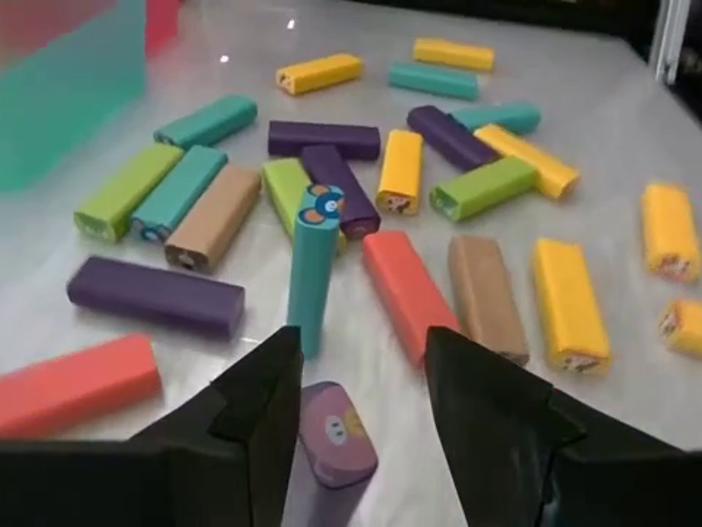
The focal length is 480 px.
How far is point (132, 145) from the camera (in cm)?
31.6
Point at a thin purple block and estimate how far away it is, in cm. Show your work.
Position in the image: (452, 139)
Edge pixels: (440, 153), (461, 125)
Size in the image = sqrt((461 - 440)**2 + (153 - 125)**2) = 35 px
Physical size ~ 2.5 cm
Depth = focal length * physical size / size in the image = 480 * 2.5 / 35 = 34.3 cm
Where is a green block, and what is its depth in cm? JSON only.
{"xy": [101, 217], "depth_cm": 24.2}
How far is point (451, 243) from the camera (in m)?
0.253
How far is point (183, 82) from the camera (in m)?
0.386
